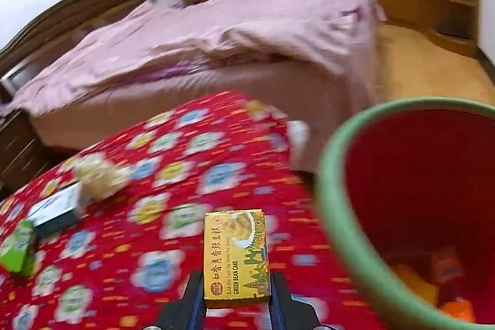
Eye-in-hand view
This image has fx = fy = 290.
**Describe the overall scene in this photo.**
A yellow box is held between dark gripper fingers in front of a red cloth with a colorful flower pattern, which has a few other small items on it. A green-rimmed container with a red interior stands on the right, with some items inside. Behind them is a bed with pinkish covers in what looks like a bedroom.

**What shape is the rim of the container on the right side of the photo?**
The rim is rounded, like a circle or oval.

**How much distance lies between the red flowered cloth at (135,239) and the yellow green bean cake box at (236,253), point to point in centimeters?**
15.0cm

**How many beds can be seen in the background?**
One bed can be seen in the background.

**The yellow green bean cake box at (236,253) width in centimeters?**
2.6cm

